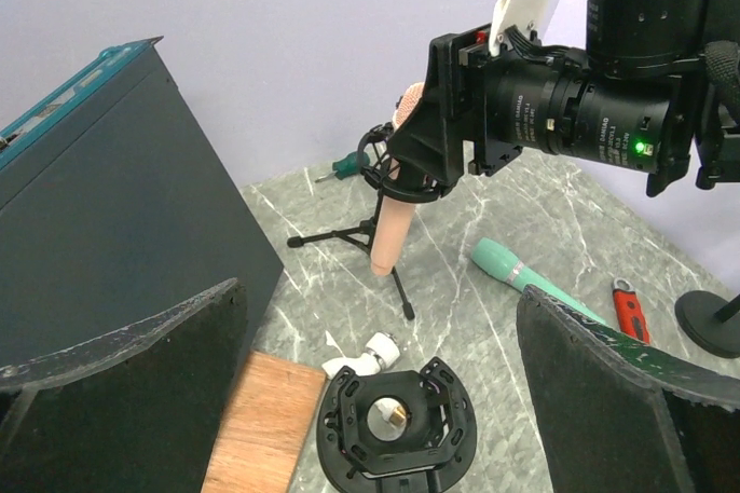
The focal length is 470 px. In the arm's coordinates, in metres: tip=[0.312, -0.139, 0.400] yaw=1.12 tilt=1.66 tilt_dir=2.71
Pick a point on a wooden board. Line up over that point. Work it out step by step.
Wooden board: pixel (278, 389)
Spot straight below the gripper: (336, 477)
Error right in the image ≈ -0.062 m
Error up in the image ≈ 0.138 m
Image right, in the arm's axes = (cos(yaw), sin(yaw)) = (cos(1.12), sin(1.12)) = (0.436, 0.900)
Image up, in the arm's axes = (-sin(yaw), cos(yaw)) = (-0.900, 0.436)
Move = error right · image right + error up · image up = -0.062 · (0.436, 0.900) + 0.138 · (-0.900, 0.436) = (-0.151, 0.004) m
Goal = tip + move = (0.312, -0.139) + (-0.151, 0.004) = (0.161, -0.135) m
Distance to move = √((-0.151)² + 0.004²) = 0.151 m
Lined up to begin with (within 0.02 m)? 0.151 ≥ 0.02, so no
